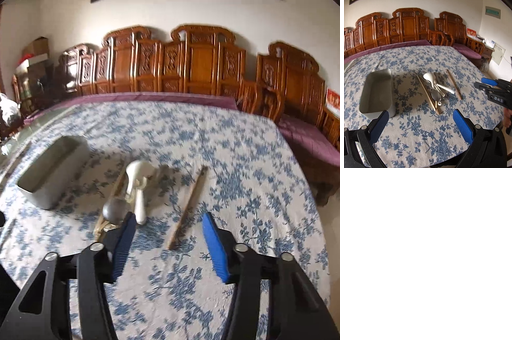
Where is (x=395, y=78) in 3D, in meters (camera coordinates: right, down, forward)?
(-0.157, -0.030, 0.356)

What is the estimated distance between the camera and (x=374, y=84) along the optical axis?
31.1 centimetres

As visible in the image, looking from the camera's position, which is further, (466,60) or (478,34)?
(478,34)

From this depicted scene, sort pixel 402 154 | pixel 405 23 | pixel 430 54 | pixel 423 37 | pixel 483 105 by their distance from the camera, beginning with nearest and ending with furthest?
pixel 402 154 < pixel 483 105 < pixel 430 54 < pixel 405 23 < pixel 423 37

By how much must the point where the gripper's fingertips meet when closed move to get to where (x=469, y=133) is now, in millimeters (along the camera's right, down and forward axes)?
(58, 10, -63)

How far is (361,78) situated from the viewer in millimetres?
333

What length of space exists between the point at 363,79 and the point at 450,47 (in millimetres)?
831

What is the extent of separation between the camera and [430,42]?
44.35 inches

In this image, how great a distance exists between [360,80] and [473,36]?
79.96 inches

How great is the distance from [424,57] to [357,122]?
20.67 inches

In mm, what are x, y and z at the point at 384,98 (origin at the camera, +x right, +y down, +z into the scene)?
(-167, 57, 268)

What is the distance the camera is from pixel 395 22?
917mm

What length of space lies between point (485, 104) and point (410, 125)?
33.4cm

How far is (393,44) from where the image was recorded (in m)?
1.019

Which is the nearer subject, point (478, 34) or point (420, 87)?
point (420, 87)

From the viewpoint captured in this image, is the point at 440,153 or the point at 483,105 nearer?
the point at 440,153

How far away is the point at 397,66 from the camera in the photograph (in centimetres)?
42.7

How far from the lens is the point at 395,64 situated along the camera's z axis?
43.8cm

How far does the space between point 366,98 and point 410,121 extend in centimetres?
19.0

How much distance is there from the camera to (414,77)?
0.369m

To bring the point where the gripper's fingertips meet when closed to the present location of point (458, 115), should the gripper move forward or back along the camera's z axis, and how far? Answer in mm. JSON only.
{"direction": "back", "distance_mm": 30}

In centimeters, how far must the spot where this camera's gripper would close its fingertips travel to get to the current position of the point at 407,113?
13.9

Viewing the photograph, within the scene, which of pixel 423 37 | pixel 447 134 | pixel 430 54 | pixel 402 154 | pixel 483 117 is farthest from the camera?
pixel 423 37

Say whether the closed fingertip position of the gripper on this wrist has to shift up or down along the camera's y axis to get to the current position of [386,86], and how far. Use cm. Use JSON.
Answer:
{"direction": "up", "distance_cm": 3.0}

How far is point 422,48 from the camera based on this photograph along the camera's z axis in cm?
65.9

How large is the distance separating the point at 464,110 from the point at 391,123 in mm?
264

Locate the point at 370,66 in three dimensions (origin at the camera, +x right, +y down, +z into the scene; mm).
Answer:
(-378, -122, 418)
